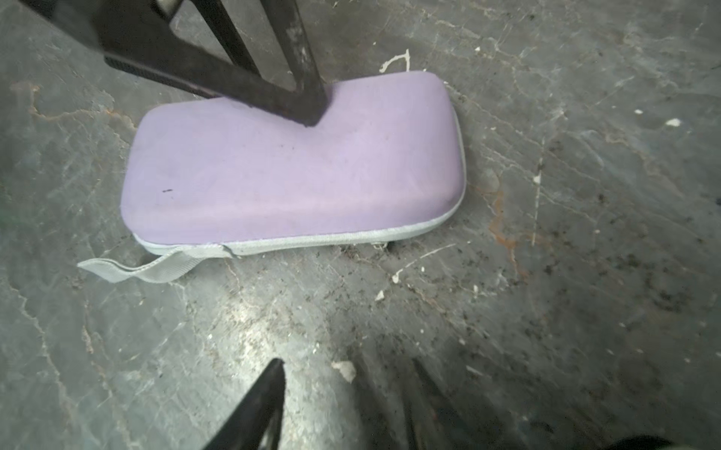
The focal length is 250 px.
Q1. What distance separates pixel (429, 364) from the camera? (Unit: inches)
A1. Approximately 5 in

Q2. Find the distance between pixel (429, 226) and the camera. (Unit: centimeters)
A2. Approximately 12 cm

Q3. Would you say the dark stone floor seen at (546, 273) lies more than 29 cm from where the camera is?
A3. Nope

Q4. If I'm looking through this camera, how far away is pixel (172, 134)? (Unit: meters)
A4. Approximately 0.13 m

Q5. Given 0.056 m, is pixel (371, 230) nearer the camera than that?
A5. Nope

